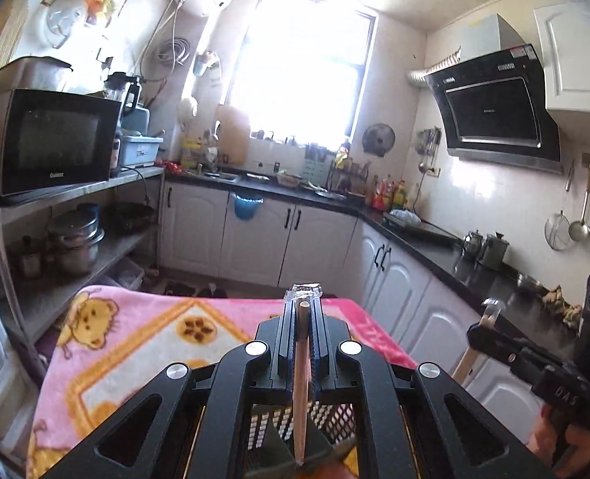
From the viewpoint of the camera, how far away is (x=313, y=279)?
5.624 feet

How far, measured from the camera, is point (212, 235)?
1531 mm

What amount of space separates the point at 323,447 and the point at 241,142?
6.513ft

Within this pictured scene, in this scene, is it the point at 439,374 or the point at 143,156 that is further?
the point at 143,156

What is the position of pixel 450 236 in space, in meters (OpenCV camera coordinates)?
(0.887, -0.018, 1.242)

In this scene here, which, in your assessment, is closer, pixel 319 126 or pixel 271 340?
pixel 271 340

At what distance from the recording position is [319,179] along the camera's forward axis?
6.619 feet

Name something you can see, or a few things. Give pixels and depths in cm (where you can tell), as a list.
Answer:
- slotted black plastic utensil caddy [319, 444]: 22.7 cm
- plastic-wrapped wooden chopstick [301, 389]
- soft pink bear-print blanket [135, 348]: 38.7 cm

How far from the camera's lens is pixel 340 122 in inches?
79.08

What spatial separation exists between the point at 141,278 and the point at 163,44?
4.969 feet

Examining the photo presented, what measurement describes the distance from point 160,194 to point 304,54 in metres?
1.689

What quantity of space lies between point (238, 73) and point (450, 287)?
2155 millimetres

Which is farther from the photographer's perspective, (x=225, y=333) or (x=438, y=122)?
(x=438, y=122)

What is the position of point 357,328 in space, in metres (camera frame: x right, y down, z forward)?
(0.171, 0.243, 0.647)

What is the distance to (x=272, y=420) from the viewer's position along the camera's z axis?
0.813ft

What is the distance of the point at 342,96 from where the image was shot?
1.945 metres

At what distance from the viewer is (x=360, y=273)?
4.748 ft

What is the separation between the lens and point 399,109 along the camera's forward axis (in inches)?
74.87
